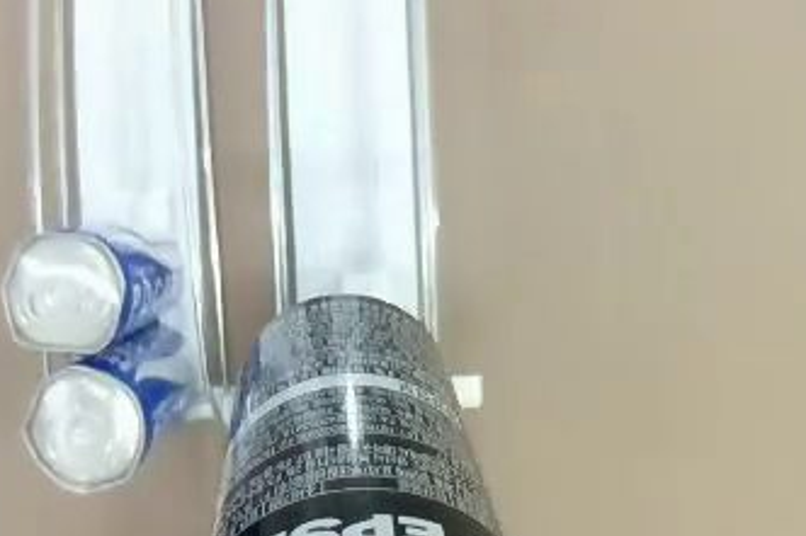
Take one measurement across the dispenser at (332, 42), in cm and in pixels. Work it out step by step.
Actual size ≈ 8.2 cm
Endpoints: (271, 44), (424, 40)
Apparent size = √((424 − 271)² + (44 − 40)²) = 153 px
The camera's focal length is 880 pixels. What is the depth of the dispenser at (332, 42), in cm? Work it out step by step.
Depth = focal length × actual size ÷ apparent size = 880 × 8.2 ÷ 153 = 47.2 cm
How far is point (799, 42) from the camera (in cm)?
44.7
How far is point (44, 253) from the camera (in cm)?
33.9
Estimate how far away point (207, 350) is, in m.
0.477
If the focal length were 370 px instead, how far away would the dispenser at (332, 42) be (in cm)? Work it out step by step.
Depth = focal length × actual size ÷ apparent size = 370 × 8.2 ÷ 153 = 19.8 cm
